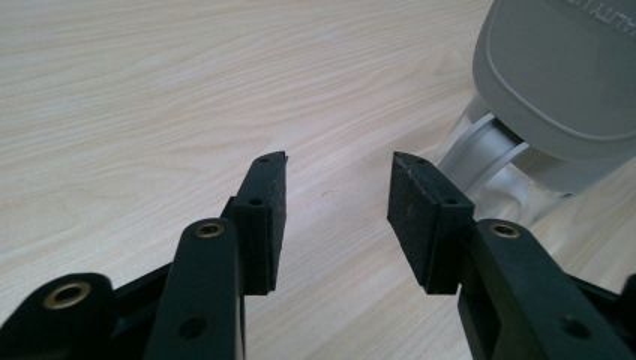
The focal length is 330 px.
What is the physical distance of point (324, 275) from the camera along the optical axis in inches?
7.23

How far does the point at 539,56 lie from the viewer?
0.407 ft

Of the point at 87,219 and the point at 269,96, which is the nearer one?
the point at 87,219

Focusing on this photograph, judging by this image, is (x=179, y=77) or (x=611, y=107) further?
(x=179, y=77)

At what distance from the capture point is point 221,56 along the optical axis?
289 mm

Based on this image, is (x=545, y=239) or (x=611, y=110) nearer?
(x=611, y=110)

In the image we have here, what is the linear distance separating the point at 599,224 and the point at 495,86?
0.190m

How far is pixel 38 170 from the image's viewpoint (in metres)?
0.191

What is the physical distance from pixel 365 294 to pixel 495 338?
121 millimetres

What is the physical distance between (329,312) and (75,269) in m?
0.131

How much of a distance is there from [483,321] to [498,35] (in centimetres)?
11.6

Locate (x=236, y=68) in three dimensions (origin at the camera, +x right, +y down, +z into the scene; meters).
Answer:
(-0.071, -0.097, 0.282)

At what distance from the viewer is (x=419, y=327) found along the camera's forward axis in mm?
176

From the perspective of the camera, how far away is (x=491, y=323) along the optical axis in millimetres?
68

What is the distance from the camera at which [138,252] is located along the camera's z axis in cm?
17.3

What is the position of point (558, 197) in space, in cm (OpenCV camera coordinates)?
(12.4, 0.9, 16.6)

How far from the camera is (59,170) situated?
0.194m
